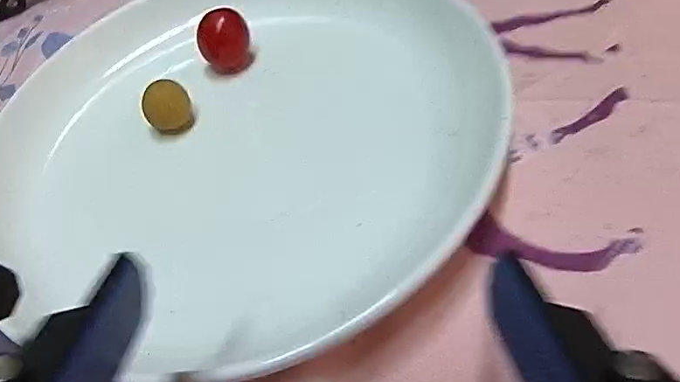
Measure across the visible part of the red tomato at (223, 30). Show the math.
Physical size ≈ 3.5 cm
Endpoints: (223, 8), (223, 72)
Size in pixels = 72 - 8 = 64 px
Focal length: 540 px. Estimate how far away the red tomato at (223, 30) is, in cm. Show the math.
Distance from the camera = focal length · physical size / size in pixels = 540 · 3.5 / 64 = 29.5 cm
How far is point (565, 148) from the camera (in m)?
0.208
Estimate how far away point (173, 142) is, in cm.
25.9
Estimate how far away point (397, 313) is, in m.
0.176
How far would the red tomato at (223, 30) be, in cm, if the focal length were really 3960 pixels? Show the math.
Distance from the camera = focal length · physical size / size in pixels = 3960 · 3.5 / 64 = 216.6 cm
